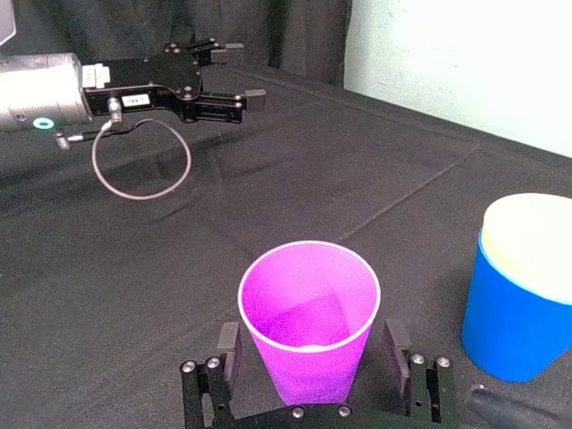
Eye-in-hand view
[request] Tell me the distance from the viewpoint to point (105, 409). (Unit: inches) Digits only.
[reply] 8.0
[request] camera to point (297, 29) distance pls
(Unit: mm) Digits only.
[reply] 802
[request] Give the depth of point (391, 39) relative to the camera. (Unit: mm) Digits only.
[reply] 791
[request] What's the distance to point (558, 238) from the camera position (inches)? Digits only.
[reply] 6.3
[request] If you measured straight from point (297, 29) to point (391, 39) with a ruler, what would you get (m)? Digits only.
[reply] 0.216
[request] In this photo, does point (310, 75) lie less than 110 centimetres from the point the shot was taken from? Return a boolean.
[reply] true
